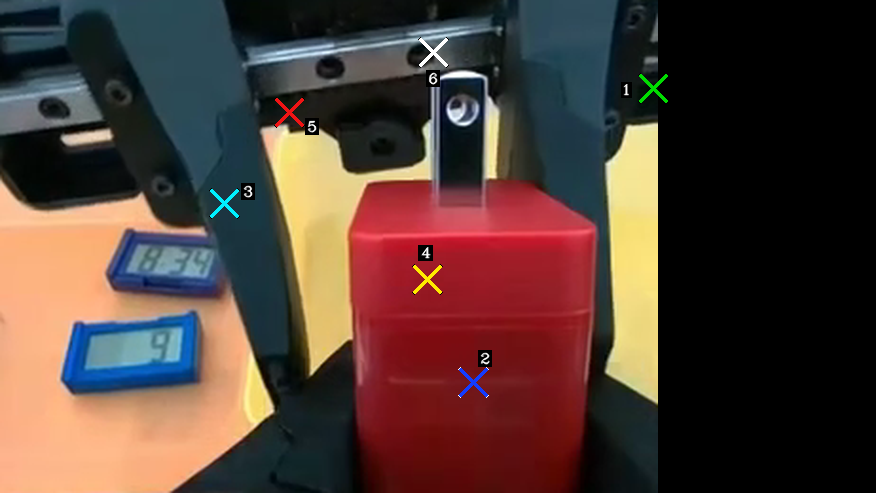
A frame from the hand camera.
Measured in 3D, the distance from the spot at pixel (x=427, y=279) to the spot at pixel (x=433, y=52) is 3.1 inches.
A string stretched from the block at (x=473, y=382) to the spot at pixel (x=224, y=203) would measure 2.3 inches.
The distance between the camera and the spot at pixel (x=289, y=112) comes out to 5.9 inches.
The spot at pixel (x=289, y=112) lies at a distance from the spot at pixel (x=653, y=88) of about 3.6 inches.
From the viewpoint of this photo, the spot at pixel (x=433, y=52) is 5.2 inches away.
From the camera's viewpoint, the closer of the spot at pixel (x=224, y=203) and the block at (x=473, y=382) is the block at (x=473, y=382).
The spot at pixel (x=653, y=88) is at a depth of 5.9 inches.
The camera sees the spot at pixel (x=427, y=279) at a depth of 2.7 inches.
